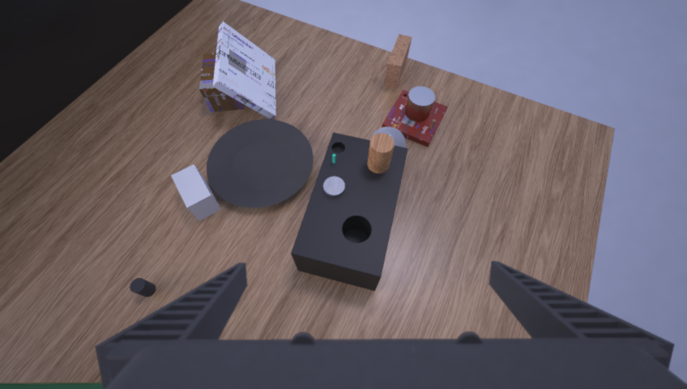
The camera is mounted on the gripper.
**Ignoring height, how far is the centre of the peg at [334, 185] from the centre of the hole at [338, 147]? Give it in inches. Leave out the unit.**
2.5

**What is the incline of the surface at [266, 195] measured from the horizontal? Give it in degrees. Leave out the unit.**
20

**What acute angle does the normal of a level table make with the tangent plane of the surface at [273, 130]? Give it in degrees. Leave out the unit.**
73

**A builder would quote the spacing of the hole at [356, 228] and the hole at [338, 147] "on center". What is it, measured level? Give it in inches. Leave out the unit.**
4.8

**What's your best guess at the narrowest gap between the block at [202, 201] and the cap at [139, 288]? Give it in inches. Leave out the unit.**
4.0

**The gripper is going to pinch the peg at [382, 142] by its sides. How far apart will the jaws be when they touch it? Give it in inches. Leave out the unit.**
1.2

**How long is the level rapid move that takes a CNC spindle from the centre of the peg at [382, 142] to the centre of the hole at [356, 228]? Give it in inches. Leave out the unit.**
3.9

